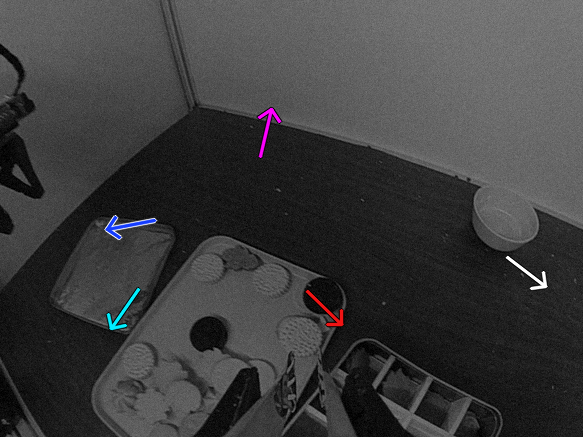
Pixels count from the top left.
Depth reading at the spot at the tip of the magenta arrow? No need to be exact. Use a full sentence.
Measured from the camera, the spot at the tip of the magenta arrow is 67 cm away.
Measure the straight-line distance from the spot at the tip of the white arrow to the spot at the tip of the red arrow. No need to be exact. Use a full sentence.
A string stretched from the spot at the tip of the white arrow to the spot at the tip of the red arrow would measure 32 cm.
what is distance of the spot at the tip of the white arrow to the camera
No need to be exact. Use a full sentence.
The estimated depth of the spot at the tip of the white arrow from the camera is 35 cm.
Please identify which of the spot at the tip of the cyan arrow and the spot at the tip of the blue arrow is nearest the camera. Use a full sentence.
Measured from the camera, the closer of the spot at the tip of the cyan arrow and the spot at the tip of the blue arrow is the spot at the tip of the cyan arrow.
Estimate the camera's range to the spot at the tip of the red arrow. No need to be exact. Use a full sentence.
Seen from the camera, the spot at the tip of the red arrow lies at a depth of 35 cm.
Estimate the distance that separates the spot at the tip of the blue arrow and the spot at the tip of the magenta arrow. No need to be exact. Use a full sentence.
Taking depth into account, the spot at the tip of the blue arrow and the spot at the tip of the magenta arrow are 43 cm apart.
